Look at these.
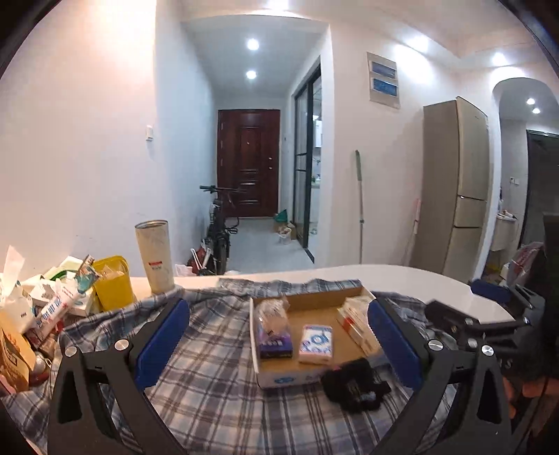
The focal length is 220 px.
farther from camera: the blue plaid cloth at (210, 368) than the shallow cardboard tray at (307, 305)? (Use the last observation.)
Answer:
No.
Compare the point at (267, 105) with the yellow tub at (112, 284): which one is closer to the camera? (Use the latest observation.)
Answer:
The yellow tub at (112, 284).
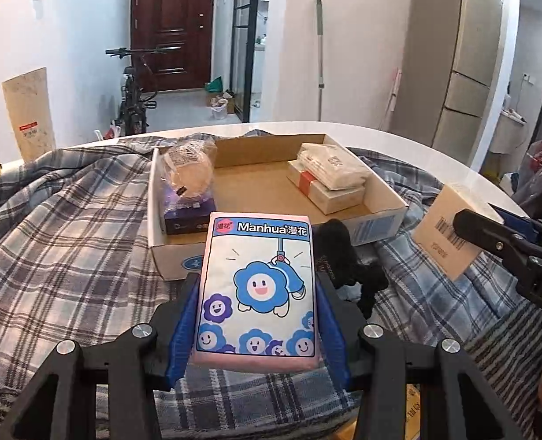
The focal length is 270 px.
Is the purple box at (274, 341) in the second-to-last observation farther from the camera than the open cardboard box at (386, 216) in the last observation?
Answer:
Yes.
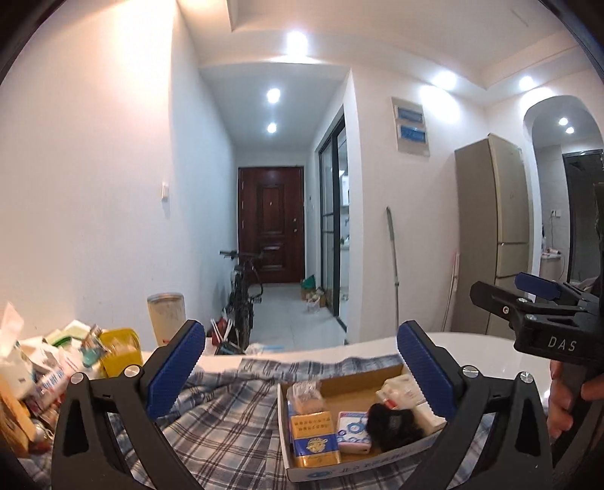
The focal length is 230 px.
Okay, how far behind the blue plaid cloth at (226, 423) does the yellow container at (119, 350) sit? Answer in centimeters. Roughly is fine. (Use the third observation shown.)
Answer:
4 centimeters.
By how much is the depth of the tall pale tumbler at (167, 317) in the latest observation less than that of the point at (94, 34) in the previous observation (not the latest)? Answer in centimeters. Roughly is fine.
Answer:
103 centimeters.
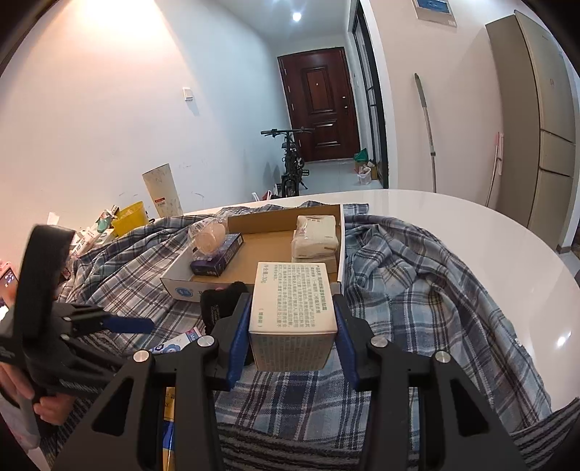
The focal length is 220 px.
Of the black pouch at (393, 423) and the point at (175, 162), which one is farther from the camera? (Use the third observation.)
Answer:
The point at (175, 162).
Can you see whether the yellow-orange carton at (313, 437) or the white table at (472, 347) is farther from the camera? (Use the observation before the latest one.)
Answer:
The white table.
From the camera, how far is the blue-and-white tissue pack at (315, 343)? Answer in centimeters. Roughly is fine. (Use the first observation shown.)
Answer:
30 centimeters.
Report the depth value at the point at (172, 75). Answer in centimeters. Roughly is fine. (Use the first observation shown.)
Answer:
119 centimeters.
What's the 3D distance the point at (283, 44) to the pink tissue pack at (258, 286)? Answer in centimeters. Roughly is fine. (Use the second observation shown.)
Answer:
155 centimeters.
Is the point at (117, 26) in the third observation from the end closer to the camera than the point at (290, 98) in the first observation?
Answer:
Yes.
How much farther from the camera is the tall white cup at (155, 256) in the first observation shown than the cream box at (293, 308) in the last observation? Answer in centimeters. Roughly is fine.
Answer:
32 centimeters.
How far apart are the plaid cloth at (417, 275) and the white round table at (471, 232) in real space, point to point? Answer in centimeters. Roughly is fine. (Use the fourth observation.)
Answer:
19 centimeters.
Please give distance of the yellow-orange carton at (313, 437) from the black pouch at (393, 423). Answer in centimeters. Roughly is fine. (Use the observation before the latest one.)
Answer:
11 centimeters.
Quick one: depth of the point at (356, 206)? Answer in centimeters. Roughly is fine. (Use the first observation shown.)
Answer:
163 centimeters.
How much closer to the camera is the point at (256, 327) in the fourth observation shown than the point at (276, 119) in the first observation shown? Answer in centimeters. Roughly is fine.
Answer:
370 centimeters.
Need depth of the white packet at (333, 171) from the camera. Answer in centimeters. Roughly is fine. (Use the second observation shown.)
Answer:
28 centimeters.
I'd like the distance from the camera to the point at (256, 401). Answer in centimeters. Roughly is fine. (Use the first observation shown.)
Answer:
22 centimeters.
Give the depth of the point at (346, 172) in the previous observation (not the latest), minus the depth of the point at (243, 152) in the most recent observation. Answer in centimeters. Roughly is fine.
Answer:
58 centimeters.
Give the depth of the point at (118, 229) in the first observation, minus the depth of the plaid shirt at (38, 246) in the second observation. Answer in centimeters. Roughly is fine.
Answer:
62 centimeters.
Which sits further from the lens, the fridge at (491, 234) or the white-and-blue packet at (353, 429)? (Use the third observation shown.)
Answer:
The fridge.
